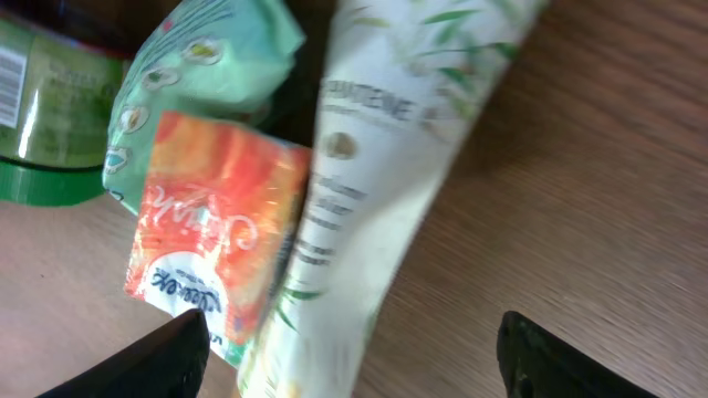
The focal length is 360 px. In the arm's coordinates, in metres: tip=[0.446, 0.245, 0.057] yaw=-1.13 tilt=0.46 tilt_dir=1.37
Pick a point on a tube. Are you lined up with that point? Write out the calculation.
Tube: at (422, 54)
Going straight down, the gripper lands at: (380, 291)
Error right in the image ≈ 0.011 m
Error up in the image ≈ 0.075 m
Image right, in the arm's axes = (cos(yaw), sin(yaw)) = (cos(-1.13), sin(-1.13)) = (0.427, -0.904)
Image up, in the arm's axes = (-sin(yaw), cos(yaw)) = (0.904, 0.427)
Move = error right · image right + error up · image up = 0.011 · (0.427, -0.904) + 0.075 · (0.904, 0.427) = (0.072, 0.022) m
Goal = tip + move = (0.446, 0.245) + (0.072, 0.022) = (0.518, 0.267) m
Length of the move = √(0.072² + 0.022²) = 0.075 m
Lined up (within 0.02 m)? 0.075 ≥ 0.02, so no
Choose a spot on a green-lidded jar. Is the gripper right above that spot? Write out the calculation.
Green-lidded jar: at (60, 75)
Going straight down, the gripper lands at: (380, 291)
Error right in the image ≈ -0.135 m
Error up in the image ≈ 0.076 m
Image right, in the arm's axes = (cos(yaw), sin(yaw)) = (cos(-1.13), sin(-1.13)) = (0.427, -0.904)
Image up, in the arm's axes = (-sin(yaw), cos(yaw)) = (0.904, 0.427)
Move = error right · image right + error up · image up = -0.135 · (0.427, -0.904) + 0.076 · (0.904, 0.427) = (0.011, 0.154) m
Goal = tip + move = (0.446, 0.245) + (0.011, 0.154) = (0.457, 0.399) m
Length of the move = √(0.011² + 0.154²) = 0.154 m
Lined up (within 0.02 m)? 0.154 ≥ 0.02, so no
